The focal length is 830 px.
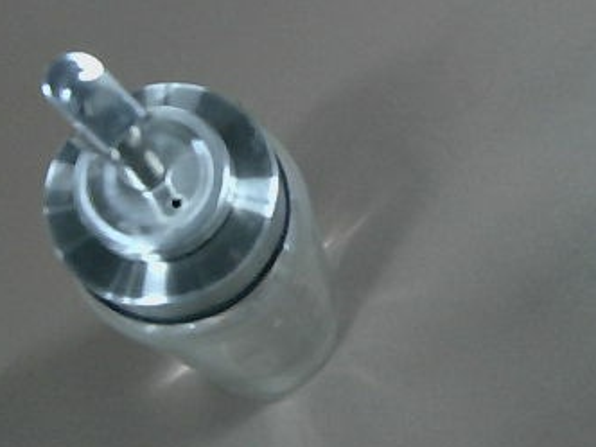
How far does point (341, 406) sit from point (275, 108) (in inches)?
5.01

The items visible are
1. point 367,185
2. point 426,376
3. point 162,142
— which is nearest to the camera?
point 162,142

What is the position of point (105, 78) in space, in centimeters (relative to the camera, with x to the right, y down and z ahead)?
(-3.3, -2.5, 14.1)

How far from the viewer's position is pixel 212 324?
191mm

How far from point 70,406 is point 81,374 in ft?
0.041

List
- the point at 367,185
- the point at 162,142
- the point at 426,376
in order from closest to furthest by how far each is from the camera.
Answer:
the point at 162,142
the point at 426,376
the point at 367,185

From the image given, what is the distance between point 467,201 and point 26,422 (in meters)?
0.194

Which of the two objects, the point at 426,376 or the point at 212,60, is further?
the point at 212,60

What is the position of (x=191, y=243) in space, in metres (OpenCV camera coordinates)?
(-0.022, 0.004, 0.173)

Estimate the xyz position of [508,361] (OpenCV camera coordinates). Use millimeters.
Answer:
(82, 53, 322)

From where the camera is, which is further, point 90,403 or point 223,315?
point 90,403

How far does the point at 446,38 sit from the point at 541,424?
0.165 meters

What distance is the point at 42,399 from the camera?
1.107 ft

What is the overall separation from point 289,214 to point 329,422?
0.153m

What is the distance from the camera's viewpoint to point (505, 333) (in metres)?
0.325

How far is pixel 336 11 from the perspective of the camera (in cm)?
36.8

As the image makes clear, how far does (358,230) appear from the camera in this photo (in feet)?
1.119

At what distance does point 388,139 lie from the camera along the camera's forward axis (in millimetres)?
350

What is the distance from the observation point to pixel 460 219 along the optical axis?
1.107 ft

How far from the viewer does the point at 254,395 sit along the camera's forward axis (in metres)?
0.320

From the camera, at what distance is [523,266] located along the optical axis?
1.084 ft

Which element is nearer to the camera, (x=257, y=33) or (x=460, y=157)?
(x=460, y=157)

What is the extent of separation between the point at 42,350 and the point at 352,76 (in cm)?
17.0
